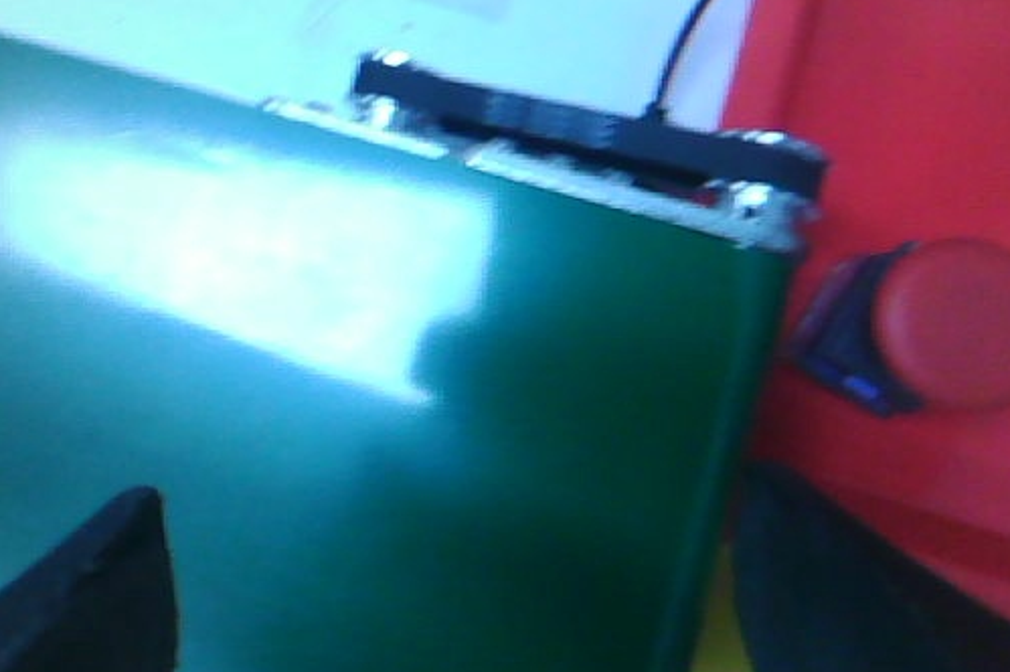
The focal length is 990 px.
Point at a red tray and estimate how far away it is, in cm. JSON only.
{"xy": [923, 33], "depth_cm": 29.8}
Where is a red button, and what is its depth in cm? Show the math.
Position in the image: (964, 316)
Edge pixels: (965, 239), (965, 407)
Size in the image = 407 − 239 = 168 px
Physical size ≈ 3.6 cm
Distance from the camera = focal length × physical size / size in the image = 990 × 3.6 / 168 = 21.2 cm
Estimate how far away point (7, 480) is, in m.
0.23
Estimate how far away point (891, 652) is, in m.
0.08
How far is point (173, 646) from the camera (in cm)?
11.2
